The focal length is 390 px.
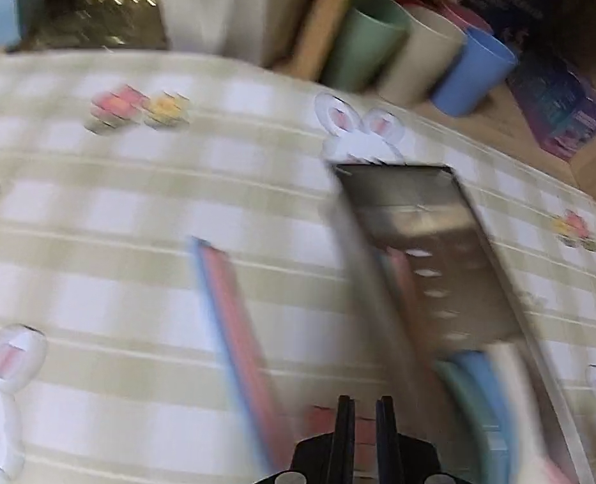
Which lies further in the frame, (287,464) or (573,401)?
(573,401)

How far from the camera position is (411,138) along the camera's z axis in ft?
1.093

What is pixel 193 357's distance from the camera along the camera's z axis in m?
0.190

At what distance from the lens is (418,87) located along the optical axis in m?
0.396

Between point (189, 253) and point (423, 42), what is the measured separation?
0.977ft

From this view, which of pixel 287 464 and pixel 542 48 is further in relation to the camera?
pixel 542 48

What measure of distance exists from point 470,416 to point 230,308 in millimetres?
145

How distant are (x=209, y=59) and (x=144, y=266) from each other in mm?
203

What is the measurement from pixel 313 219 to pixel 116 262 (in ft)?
0.416

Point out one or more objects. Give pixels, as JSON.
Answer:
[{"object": "metal tray", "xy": [430, 258]}]

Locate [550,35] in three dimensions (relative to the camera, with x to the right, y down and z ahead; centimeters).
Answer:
(41.0, -38.6, 51.4)

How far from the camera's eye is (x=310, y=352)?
0.679 feet

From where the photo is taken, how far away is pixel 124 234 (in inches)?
8.64

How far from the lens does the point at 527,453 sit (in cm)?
17.0

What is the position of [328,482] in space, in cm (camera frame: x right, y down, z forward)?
(0.5, 5.0, 7.1)

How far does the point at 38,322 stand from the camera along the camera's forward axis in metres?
0.177

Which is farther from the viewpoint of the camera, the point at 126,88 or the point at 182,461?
the point at 126,88

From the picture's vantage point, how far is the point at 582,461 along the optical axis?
15.6 centimetres
